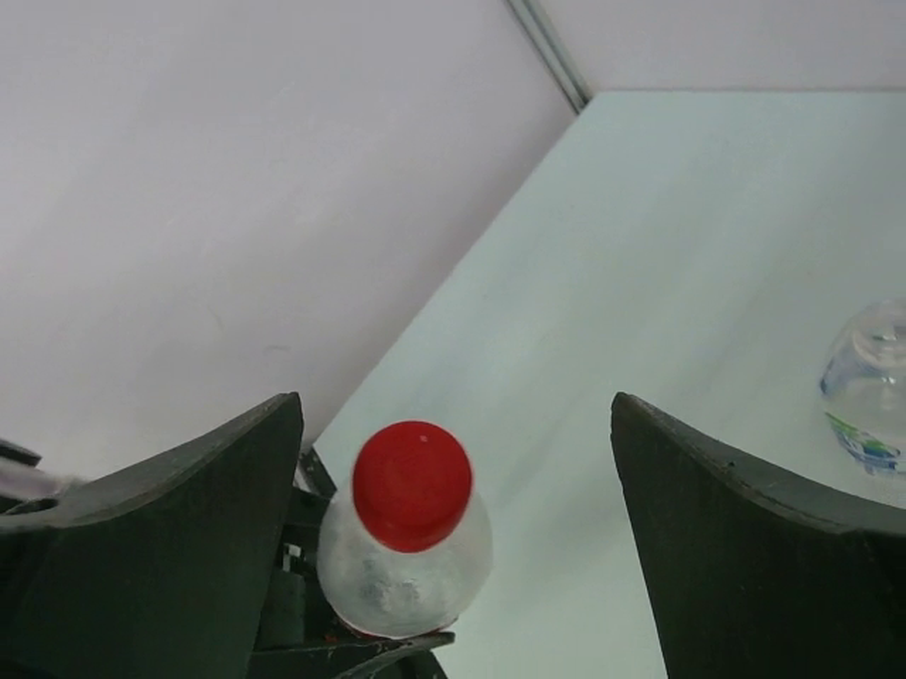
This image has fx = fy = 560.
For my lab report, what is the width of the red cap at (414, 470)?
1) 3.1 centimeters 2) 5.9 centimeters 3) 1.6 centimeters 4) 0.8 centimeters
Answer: 1) 3.1 centimeters
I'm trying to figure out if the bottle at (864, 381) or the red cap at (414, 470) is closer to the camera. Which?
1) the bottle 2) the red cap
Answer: 2) the red cap
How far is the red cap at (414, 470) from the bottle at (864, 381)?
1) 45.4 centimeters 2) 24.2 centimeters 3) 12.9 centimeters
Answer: 2) 24.2 centimeters
